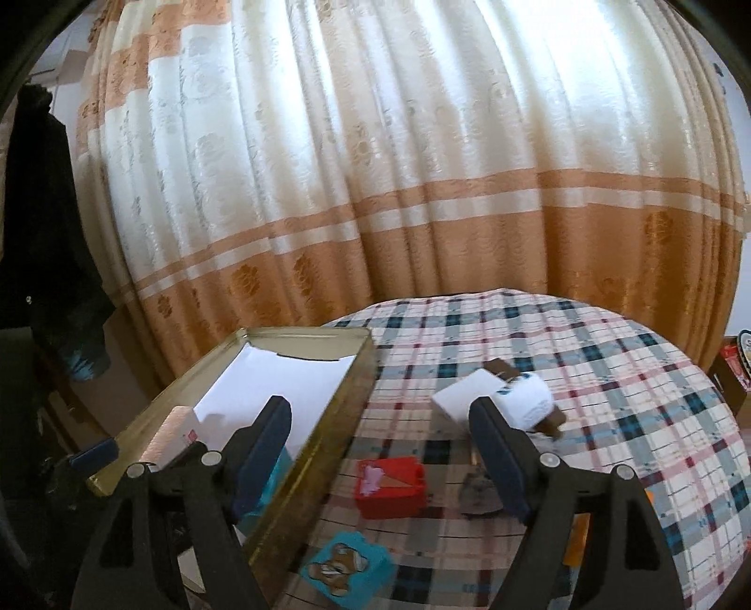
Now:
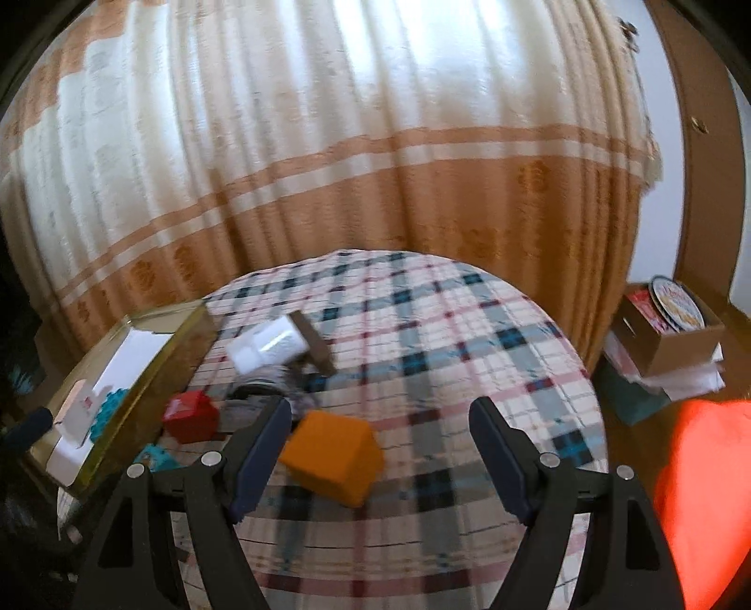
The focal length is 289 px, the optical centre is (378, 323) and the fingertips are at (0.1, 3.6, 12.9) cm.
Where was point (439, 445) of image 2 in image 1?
[668, 503]
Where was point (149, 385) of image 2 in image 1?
[320, 443]
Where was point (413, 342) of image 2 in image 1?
[622, 404]
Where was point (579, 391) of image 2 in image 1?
[739, 449]
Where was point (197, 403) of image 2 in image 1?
[416, 478]
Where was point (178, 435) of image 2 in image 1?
[371, 511]
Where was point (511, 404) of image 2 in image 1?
[707, 463]
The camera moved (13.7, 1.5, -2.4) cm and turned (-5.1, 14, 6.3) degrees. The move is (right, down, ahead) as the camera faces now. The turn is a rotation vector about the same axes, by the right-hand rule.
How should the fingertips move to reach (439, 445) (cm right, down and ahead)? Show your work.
Same point in image 1: (668, 503)
Lens distortion: too large to triangulate
Estimated depth ~ 15.9 cm
Right of the camera ~ 3.6 cm
Down from the camera ~ 7.3 cm
Offset = (right, down, depth) - fingertips = (3.6, 7.3, 15.9) - (0.1, 3.6, 12.9) = (3.5, 3.7, 3.0) cm
Would closing now pinch that exact spot? no
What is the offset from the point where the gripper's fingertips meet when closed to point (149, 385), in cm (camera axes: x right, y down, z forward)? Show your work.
Same point in image 1: (320, 443)
Lens distortion: too large to triangulate
Estimated depth ~ 20.0 cm
Right of the camera ~ -21.3 cm
Down from the camera ~ 5.8 cm
Offset = (right, down, depth) - fingertips = (-21.3, 5.8, 20.0) - (0.1, 3.6, 12.9) = (-21.4, 2.2, 7.1) cm
Would closing now pinch that exact spot? no
